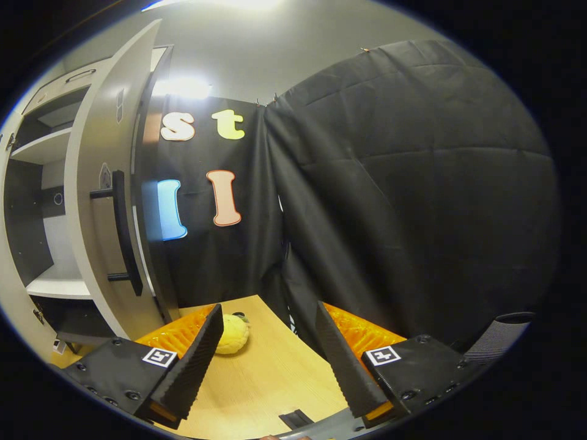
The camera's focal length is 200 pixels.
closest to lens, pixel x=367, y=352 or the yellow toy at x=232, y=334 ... Pixel x=367, y=352.
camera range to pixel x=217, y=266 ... 907 millimeters.
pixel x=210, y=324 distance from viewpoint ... 105 millimeters.
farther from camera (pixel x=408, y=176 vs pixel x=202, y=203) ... Pixel x=202, y=203.
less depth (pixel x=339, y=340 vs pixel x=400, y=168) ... Pixel x=339, y=340.
